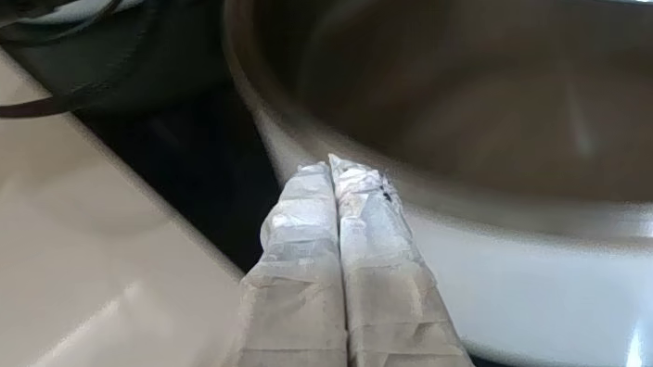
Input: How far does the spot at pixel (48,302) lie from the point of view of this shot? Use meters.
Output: Roughly 0.330 m
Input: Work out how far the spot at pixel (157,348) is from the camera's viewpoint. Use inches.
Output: Roughly 11.7 in
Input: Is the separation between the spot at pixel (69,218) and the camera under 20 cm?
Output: No
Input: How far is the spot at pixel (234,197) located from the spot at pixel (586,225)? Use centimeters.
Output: Roughly 22.3 cm
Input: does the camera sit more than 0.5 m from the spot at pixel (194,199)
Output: No
